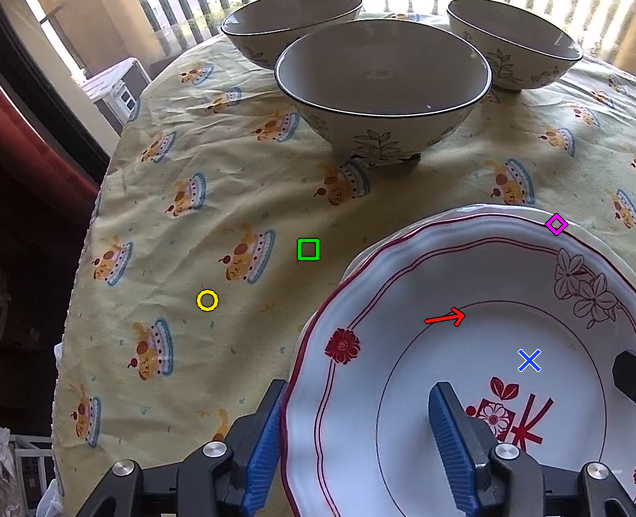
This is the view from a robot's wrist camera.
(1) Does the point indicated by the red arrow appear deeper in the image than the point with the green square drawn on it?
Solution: No.
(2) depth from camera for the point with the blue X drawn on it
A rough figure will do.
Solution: Around 116 mm.
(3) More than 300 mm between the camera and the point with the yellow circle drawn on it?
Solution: No.
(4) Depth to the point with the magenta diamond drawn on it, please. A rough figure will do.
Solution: That's 123 mm.
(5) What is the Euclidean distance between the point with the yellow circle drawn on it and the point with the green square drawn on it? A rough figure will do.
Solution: Roughly 70 mm in a straight line.
